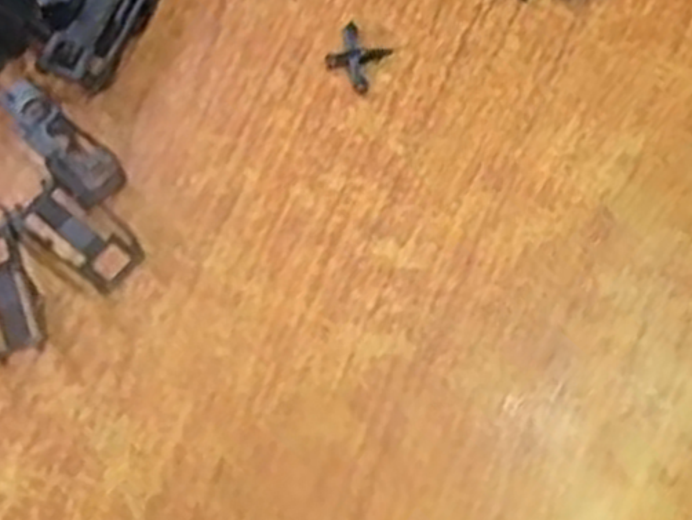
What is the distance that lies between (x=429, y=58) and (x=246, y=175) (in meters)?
0.068

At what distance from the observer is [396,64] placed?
1.083 feet

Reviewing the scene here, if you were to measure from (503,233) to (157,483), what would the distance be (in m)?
0.117

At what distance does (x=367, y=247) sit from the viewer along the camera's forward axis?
1.011 feet

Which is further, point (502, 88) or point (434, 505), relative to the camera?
point (502, 88)

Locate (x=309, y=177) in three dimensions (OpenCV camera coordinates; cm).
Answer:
(-1.1, -2.5, 31.8)

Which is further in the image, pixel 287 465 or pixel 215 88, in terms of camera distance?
pixel 215 88

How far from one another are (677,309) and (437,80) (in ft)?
0.326

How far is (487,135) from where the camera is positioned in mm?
319

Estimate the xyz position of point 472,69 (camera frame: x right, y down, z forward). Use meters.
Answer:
(0.039, -0.059, 0.327)

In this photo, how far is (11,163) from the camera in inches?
12.94

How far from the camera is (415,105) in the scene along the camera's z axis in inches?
12.77

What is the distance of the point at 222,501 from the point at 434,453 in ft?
0.187

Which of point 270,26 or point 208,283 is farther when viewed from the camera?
point 270,26

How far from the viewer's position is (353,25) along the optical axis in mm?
335

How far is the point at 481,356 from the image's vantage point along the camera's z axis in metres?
0.293

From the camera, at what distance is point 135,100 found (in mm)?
332

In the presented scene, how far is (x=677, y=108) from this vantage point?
0.317m

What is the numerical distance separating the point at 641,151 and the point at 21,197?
0.605ft

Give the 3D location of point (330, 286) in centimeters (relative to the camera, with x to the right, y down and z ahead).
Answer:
(-0.4, 0.7, 30.5)

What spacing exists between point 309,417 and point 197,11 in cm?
13.8
